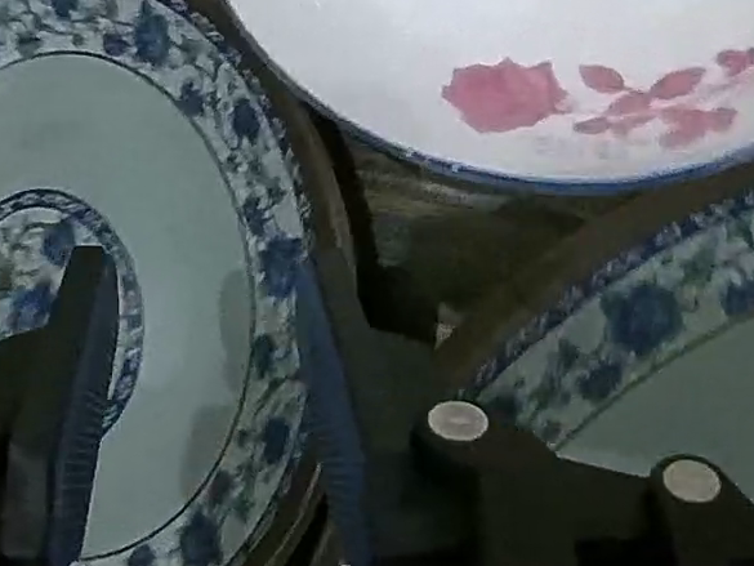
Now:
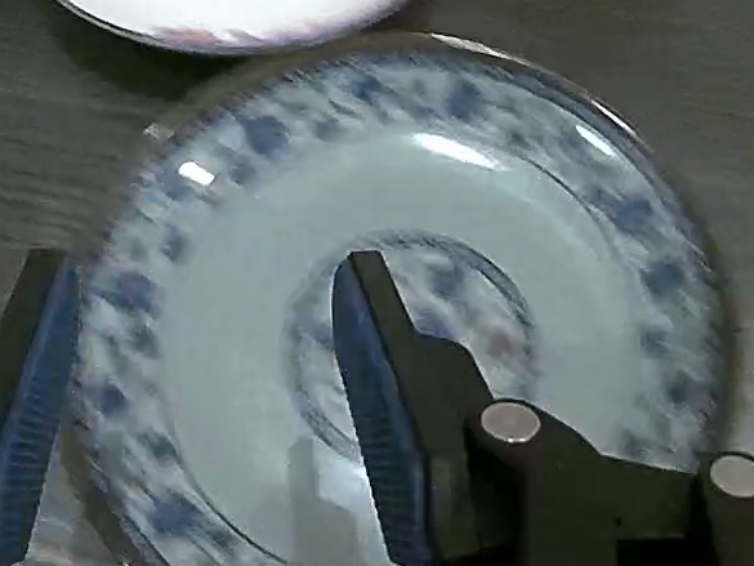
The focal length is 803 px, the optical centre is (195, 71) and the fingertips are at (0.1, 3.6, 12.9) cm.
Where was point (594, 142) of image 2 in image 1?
out of view
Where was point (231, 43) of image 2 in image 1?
[596, 128]
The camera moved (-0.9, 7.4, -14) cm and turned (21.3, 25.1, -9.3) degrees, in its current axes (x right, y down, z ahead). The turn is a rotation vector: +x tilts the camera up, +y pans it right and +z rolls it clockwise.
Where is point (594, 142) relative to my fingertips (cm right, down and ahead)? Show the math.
Same point in image 1: out of view, so can't triangulate
Depth by eye: about 23.1 cm
Right of the camera: about 12.6 cm
Down from the camera: about 2.2 cm
Offset = (right, down, depth) - fingertips = (12.6, 2.2, 23.1) - (0.1, 3.6, 12.9) = (12.5, -1.4, 10.2) cm
Is that point where the fingertips would close? no
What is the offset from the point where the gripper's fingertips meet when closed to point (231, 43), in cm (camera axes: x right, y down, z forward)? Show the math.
Same point in image 1: (596, 128)
Lens distortion: large, but it mostly cancels out here
Without the rotation = (596, 128) rotated by (-21.3, -25.1, 9.3) degrees = (195, 468)
Parallax in y = 468 - 43 = 425 px
Pixels from centre = 468 - 71 = 397 px
Depth = (focal length * move down - pixels from centre * move ahead) / parallax = (803 * 7.4 - 397 * (-14)) / 425 = (5942.2 - (-5558)) / 425 = 11500.2 / 425 = 27.1 cm
Right of the camera = (x - centre x) * depth / focal length = (231 - 195) * 27.1 / 803 = 1.2 cm
Down from the camera = (y - centre y) * depth / focal length = (43 - 71) * 27.1 / 803 = -0.9 cm
Offset = (right, down, depth) - fingertips = (1.2, -0.9, 27.1) - (0.1, 3.6, 12.9) = (1.1, -4.5, 14.2) cm
Is that point where the fingertips would close? no
